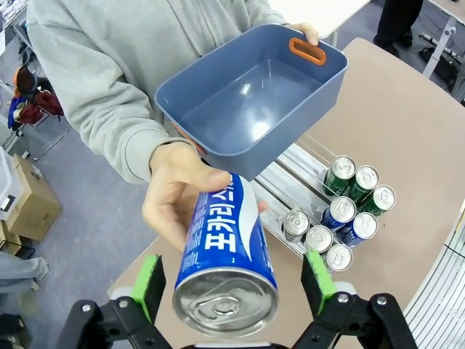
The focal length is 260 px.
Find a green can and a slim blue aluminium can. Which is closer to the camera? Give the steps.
Green can: pixel (341, 171), depth ≈ 49.1 cm
Slim blue aluminium can: pixel (225, 297), depth ≈ 13.8 cm
Depths: 13.8 < 49.1
Answer: slim blue aluminium can
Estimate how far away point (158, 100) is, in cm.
40.3
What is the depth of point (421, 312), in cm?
56.5
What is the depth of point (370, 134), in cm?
65.7
